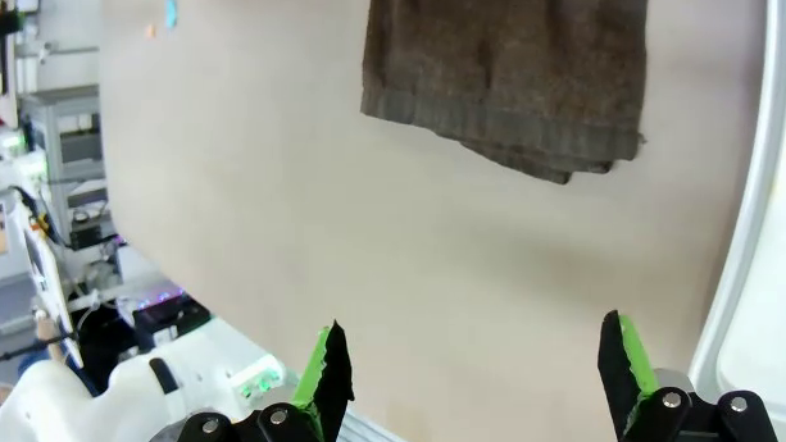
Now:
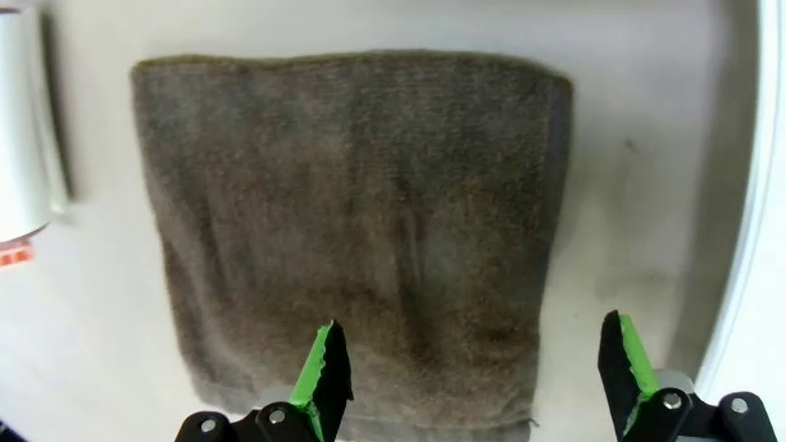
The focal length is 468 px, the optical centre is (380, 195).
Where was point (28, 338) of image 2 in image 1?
[206, 118]
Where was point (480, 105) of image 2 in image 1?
out of view
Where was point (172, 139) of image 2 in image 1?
out of view
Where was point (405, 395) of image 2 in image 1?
[538, 79]
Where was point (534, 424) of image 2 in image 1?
[641, 140]
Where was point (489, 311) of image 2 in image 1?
[606, 5]
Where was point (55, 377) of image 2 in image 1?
[218, 155]
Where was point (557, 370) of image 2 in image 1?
[660, 82]
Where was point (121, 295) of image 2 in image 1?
[321, 40]
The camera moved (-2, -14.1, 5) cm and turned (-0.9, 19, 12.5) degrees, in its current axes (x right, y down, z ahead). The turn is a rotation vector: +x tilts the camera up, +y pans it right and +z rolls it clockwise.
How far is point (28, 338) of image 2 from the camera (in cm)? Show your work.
In image 1: (206, 118)
Lens distortion: too large to triangulate
Depth by eye ≈ 28.6 cm
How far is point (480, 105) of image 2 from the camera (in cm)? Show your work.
In image 1: out of view, so can't triangulate
Depth by eye ≈ 13.0 cm
